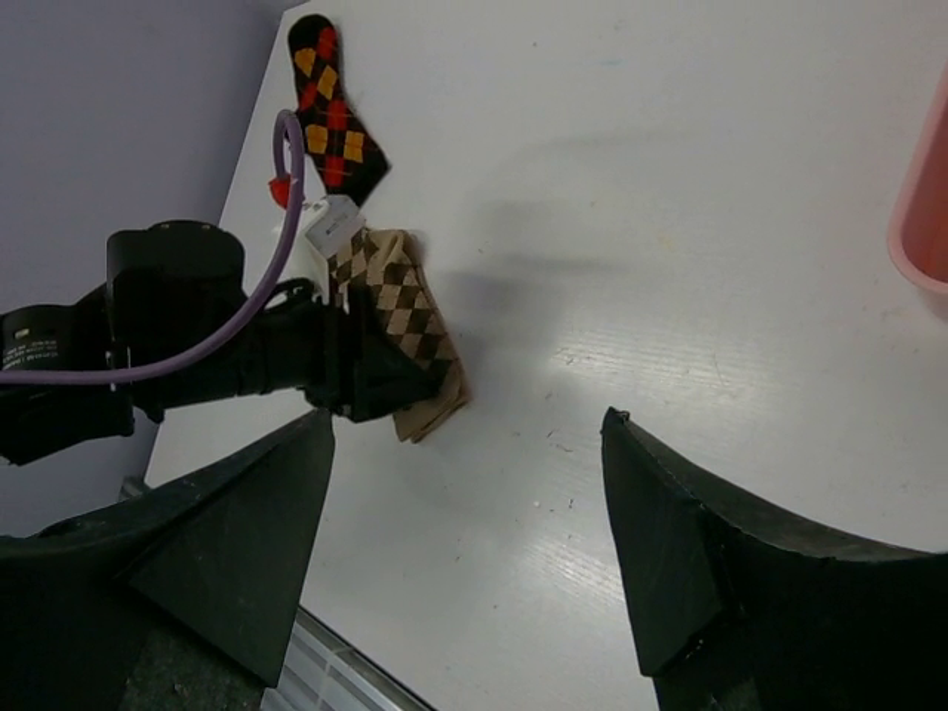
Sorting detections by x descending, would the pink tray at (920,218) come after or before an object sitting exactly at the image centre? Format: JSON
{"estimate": "before"}
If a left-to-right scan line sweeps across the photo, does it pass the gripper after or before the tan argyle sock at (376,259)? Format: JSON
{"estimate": "after"}
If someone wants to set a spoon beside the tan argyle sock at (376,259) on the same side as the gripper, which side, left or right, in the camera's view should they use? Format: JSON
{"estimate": "right"}
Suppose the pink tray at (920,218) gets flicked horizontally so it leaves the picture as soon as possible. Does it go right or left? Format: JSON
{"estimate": "right"}
